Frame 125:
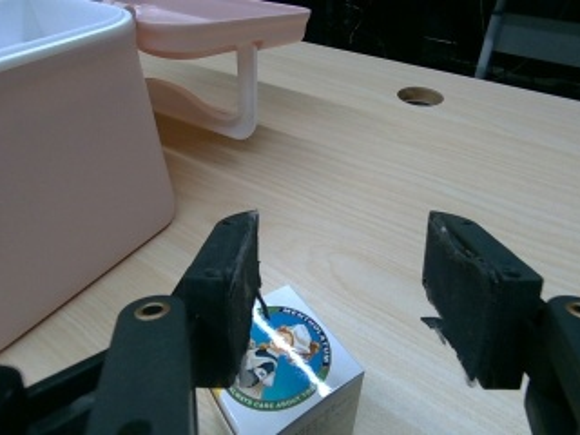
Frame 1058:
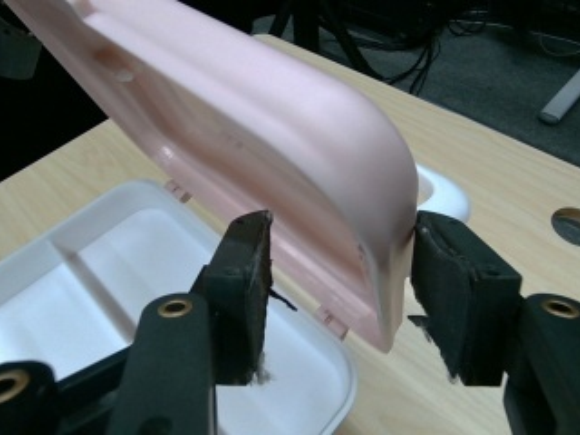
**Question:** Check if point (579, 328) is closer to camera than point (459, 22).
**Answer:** yes

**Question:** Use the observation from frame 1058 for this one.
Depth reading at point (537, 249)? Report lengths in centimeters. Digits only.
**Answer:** 37.1

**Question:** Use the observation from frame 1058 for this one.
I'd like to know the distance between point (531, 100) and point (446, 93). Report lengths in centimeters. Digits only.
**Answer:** 32.3

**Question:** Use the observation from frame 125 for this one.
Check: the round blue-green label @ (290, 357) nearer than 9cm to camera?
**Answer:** no

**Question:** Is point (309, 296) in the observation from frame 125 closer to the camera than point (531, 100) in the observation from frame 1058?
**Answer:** yes

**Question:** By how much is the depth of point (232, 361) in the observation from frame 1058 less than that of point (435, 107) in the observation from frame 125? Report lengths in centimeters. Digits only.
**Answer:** 32.3

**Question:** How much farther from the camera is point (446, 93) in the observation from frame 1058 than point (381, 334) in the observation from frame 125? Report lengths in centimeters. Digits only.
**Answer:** 134.3

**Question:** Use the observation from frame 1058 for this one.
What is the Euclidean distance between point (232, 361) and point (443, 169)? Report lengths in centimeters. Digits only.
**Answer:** 41.9

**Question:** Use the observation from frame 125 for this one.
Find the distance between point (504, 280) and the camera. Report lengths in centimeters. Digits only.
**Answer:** 6.8

